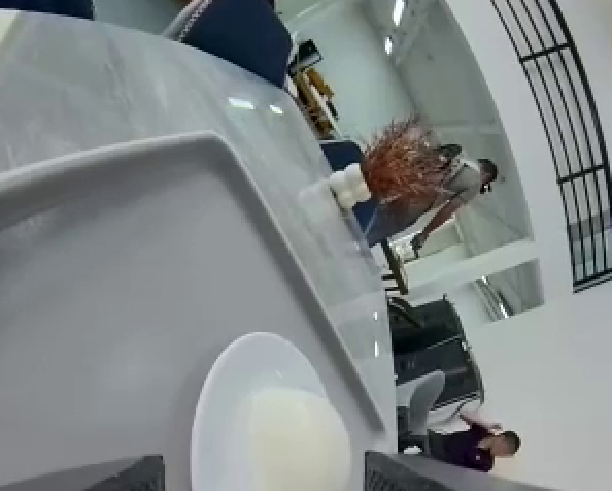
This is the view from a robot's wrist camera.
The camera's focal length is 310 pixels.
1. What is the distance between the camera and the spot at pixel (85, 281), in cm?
About 11 cm.
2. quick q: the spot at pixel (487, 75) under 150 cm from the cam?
No
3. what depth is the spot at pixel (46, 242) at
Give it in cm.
10 cm, roughly.
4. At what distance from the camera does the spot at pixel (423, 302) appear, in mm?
Estimated at 4080 mm.
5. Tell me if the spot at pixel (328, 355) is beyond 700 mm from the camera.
No
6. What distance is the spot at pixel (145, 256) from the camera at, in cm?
About 14 cm.
